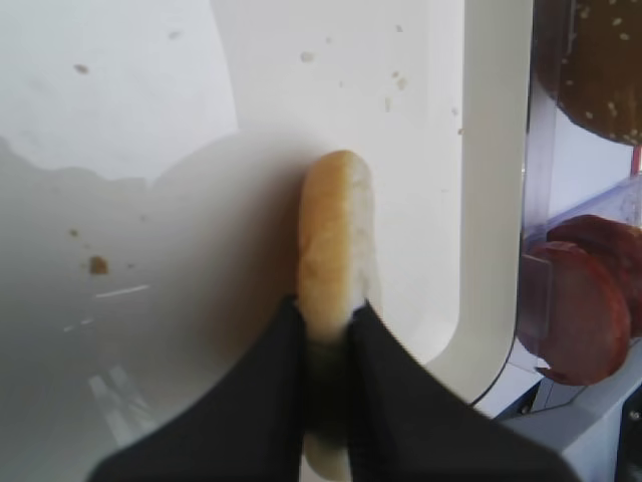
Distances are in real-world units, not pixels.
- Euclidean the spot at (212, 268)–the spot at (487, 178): 124 millimetres
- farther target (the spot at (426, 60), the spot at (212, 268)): the spot at (426, 60)
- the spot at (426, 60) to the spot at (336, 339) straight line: 122 millimetres
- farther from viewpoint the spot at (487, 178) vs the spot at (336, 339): the spot at (487, 178)
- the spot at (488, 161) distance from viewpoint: 207 millimetres
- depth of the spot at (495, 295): 224 millimetres
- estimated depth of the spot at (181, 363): 149 millimetres
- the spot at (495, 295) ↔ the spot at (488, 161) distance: 62 millimetres
